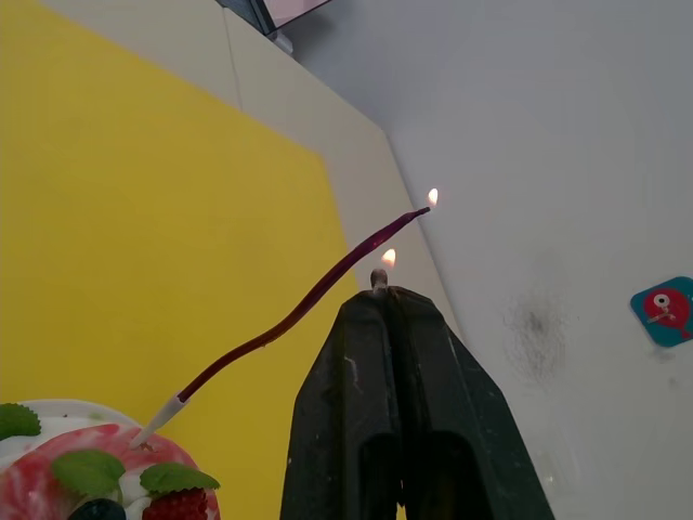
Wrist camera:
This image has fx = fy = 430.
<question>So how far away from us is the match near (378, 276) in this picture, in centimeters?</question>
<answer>10.5 centimeters</answer>
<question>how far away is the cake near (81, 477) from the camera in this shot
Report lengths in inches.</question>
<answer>4.9 inches</answer>
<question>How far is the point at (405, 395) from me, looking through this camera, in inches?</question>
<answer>2.6 inches</answer>
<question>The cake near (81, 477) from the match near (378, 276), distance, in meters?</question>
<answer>0.105 meters</answer>
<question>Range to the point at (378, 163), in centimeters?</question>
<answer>76.6 centimeters</answer>
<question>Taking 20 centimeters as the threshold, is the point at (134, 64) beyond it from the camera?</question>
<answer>yes</answer>
